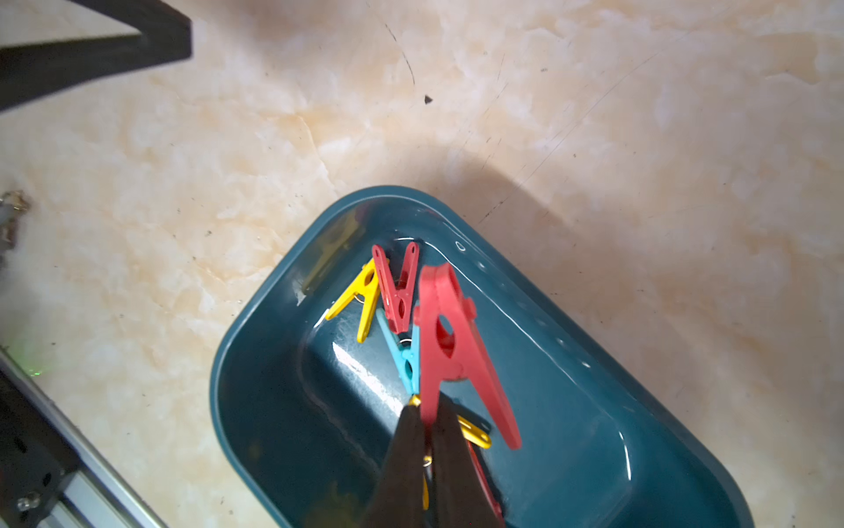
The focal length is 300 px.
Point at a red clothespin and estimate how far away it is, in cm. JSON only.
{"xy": [461, 350], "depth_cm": 7.8}
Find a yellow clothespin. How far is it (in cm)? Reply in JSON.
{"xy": [365, 284], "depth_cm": 20.2}
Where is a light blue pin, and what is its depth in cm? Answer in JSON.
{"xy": [405, 354], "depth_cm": 19.5}
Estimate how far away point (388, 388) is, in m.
0.21
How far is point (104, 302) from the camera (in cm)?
24.0
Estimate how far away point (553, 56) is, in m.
0.20
